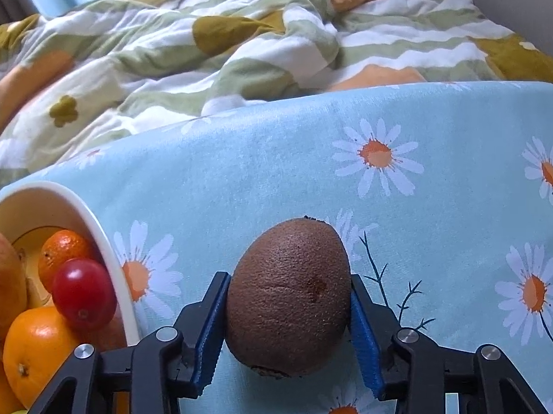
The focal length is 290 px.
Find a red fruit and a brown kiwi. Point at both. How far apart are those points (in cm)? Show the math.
Red fruit: pixel (82, 287), depth ≈ 8.8 cm
Brown kiwi: pixel (289, 293), depth ≈ 9.5 cm
Offset across the image ≈ 7.9 cm
Depth offset = 9.5 − 8.8 = 0.7 cm
Distance = √(offset across the image² + depth offset²) = √(7.9² + 0.7²) = 7.9 cm
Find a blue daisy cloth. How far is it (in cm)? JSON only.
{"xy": [435, 182], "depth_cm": 14.9}
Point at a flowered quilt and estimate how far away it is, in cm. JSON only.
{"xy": [195, 41], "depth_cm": 44.5}
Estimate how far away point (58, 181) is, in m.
0.164
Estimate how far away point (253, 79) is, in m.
0.335
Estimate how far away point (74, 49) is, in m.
0.470
